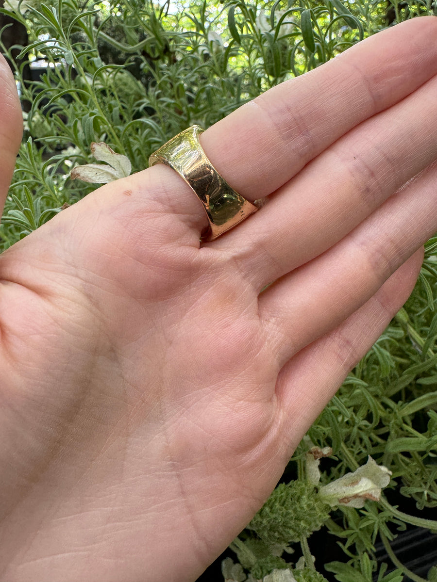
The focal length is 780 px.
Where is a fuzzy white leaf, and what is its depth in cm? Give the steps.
Pixel: (357, 486)
Edge pixels: (324, 499), (391, 471)
Size in the image = √((391 - 324)² + (499 - 471)²) = 73 px
Physical size ≈ 2.0 cm
Depth = focal length × physical size / size in the image = 780 × 2.0 / 73 = 21.4 cm
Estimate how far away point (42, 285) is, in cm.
18.2
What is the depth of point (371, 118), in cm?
20.6
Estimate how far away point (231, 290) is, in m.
0.20
